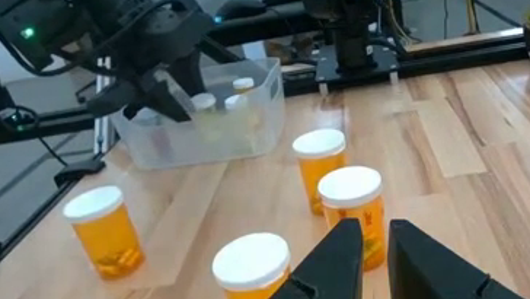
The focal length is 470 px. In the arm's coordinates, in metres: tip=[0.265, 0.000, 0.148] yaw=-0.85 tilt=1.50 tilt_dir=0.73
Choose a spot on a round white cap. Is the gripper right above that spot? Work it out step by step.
Round white cap: at (99, 202)
Going straight down, the gripper lands: below the image
Offset right in the image ≈ -0.220 m
Offset up in the image ≈ 0.237 m
Image right, in the arm's axes = (cos(yaw), sin(yaw)) = (cos(-0.85), sin(-0.85)) = (0.660, -0.751)
Image up, in the arm's axes = (-sin(yaw), cos(yaw)) = (0.751, 0.660)
Move = offset right × image right + offset up × image up = -0.220 × (0.660, -0.751) + 0.237 × (0.751, 0.660) = (0.033, 0.322) m
Target = tip + move = (0.265, 0.000) + (0.033, 0.322) = (0.298, 0.322) m
Distance to move = √(0.033² + 0.322²) = 0.324 m
Lined up (within 0.02 m)? 0.324 ≥ 0.02, so no
